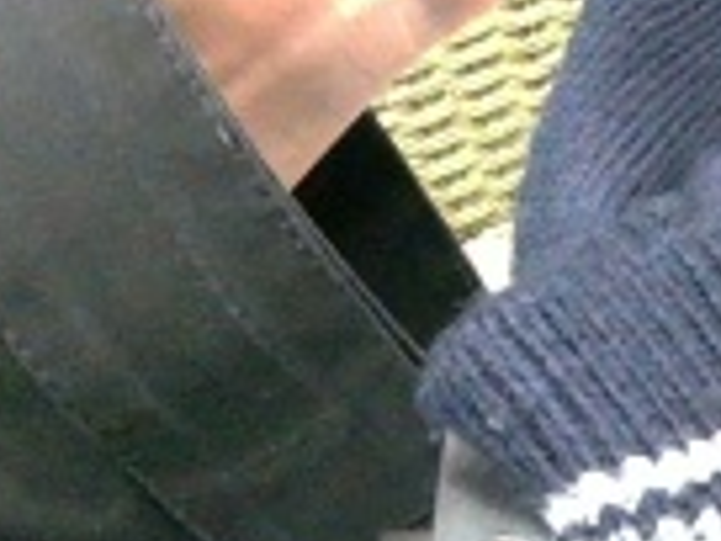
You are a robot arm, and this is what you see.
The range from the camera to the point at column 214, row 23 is 0.154 meters.
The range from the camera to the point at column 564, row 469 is 0.081 meters.
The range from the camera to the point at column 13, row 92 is 0.144 meters.
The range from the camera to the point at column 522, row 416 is 0.082 meters.
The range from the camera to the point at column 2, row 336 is 0.146 meters.
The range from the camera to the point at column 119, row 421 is 0.149 meters.
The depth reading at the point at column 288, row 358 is 0.150 meters.
